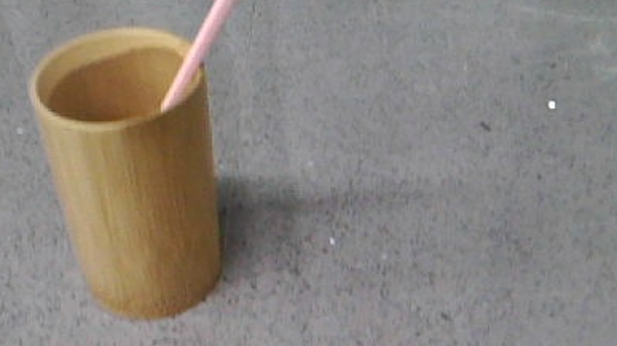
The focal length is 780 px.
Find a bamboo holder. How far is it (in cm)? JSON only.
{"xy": [131, 165], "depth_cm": 34.6}
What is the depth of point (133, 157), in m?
0.343
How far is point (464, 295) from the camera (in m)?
0.430
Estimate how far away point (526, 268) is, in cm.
44.2
